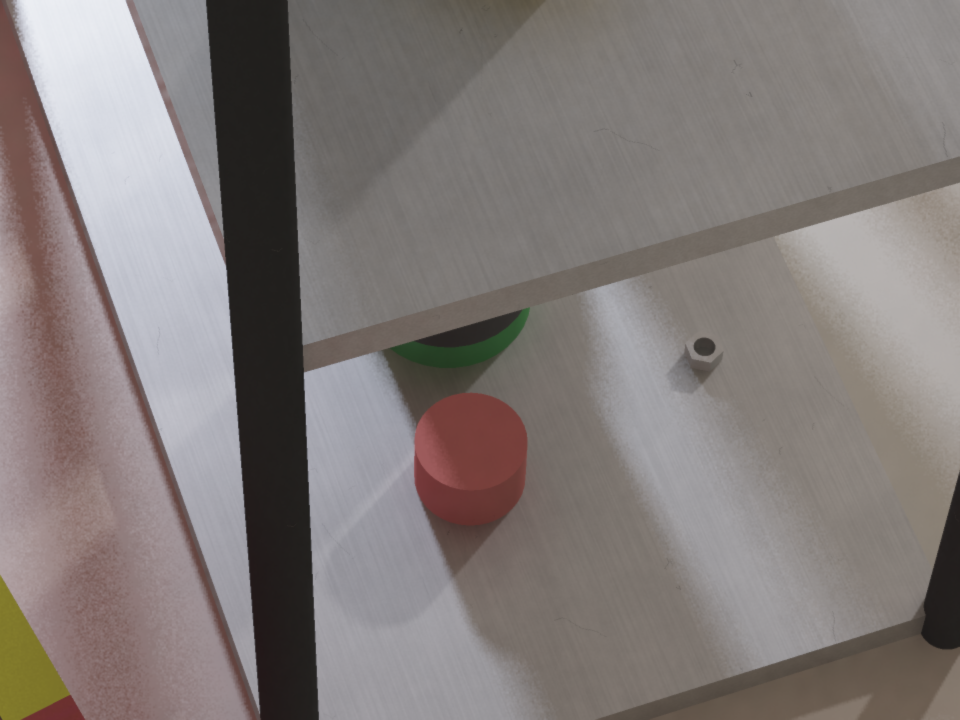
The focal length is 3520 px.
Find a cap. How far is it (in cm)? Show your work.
Position in the image: (470, 458)
Endpoints: (471, 393), (471, 524)
Size in the image = 524 - 393 = 131 px
Actual size ~ 4.8 cm
Distance from the camera = focal length * actual size / size in the image = 3520 * 4.8 / 131 = 129.0 cm
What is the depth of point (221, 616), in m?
1.30
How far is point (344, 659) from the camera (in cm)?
127.6
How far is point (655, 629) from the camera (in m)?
1.28
